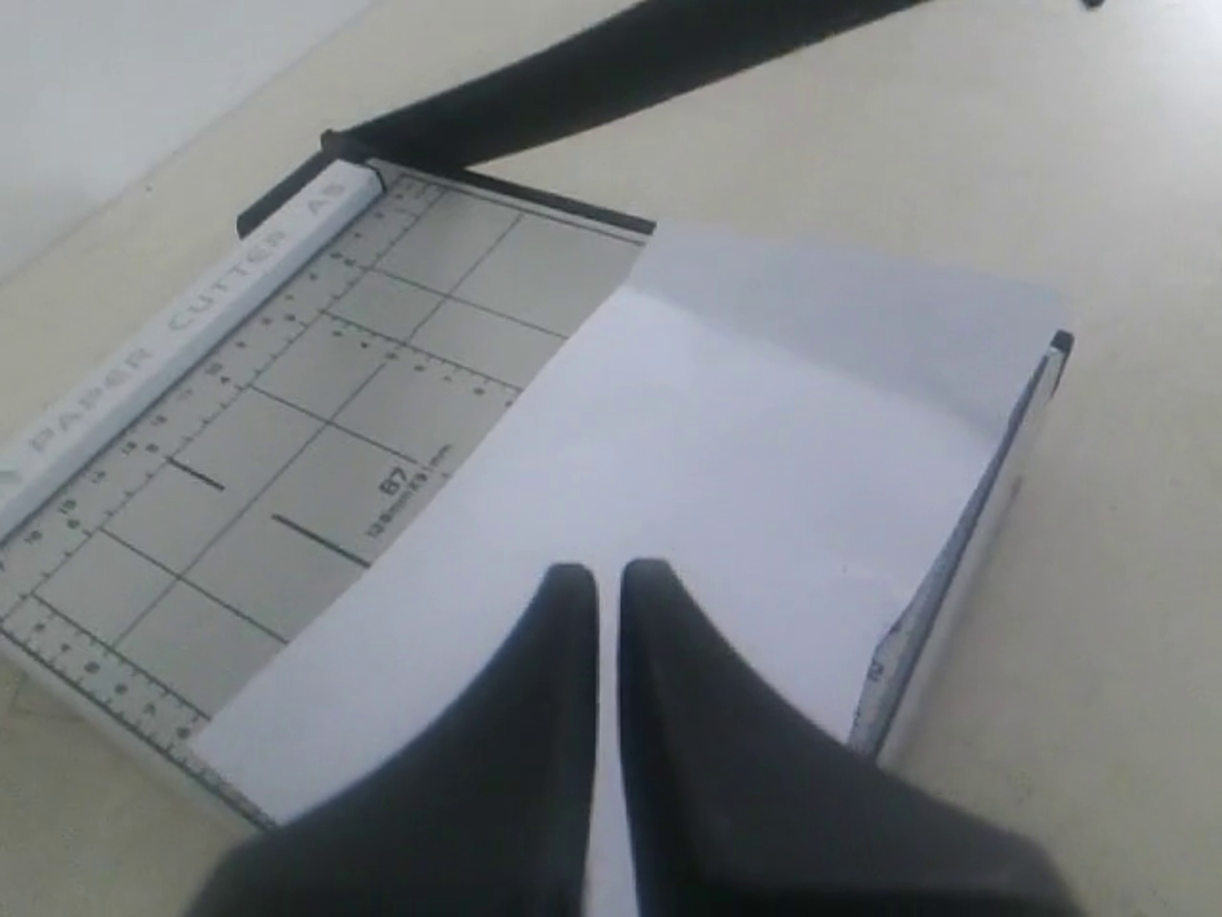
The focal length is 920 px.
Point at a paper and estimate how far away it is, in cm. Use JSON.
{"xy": [774, 419], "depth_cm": 21.6}
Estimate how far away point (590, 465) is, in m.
0.22
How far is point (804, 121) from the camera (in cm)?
35.1
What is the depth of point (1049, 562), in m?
0.23
